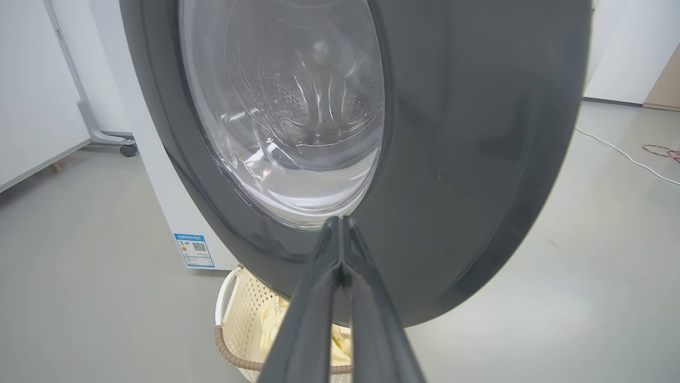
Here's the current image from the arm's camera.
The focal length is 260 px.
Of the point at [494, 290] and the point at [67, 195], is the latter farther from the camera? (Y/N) Y.
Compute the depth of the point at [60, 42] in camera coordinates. Estimated at 911 mm.
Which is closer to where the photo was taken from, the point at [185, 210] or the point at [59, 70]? the point at [185, 210]
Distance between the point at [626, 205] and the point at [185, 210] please Looks like 1554 mm.
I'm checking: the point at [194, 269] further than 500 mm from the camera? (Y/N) Y.
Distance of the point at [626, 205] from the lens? Roughly 1002 mm.
